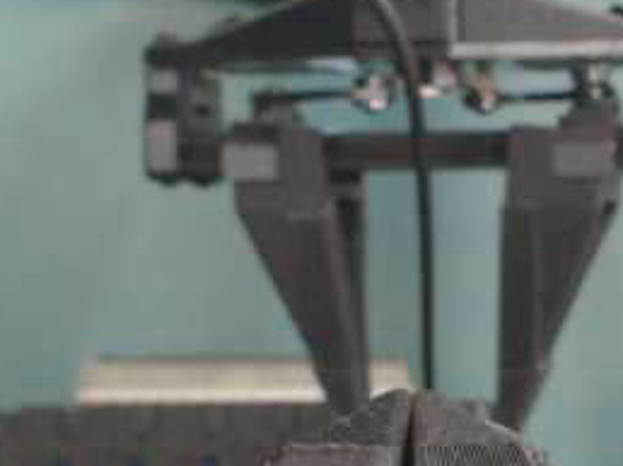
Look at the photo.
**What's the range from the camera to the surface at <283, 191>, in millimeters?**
388

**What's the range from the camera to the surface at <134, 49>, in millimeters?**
750

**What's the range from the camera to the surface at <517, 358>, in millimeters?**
399

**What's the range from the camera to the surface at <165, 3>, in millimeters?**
787

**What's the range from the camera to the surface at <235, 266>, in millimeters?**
610

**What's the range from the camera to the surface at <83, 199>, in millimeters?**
651

